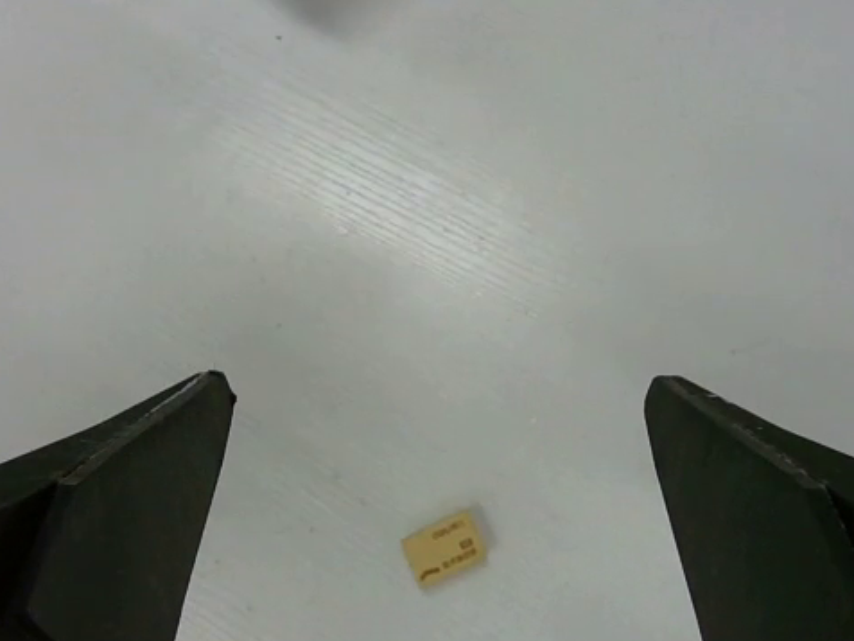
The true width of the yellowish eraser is two centimetres.
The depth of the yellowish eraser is thirty centimetres.
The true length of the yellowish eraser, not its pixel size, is three centimetres.
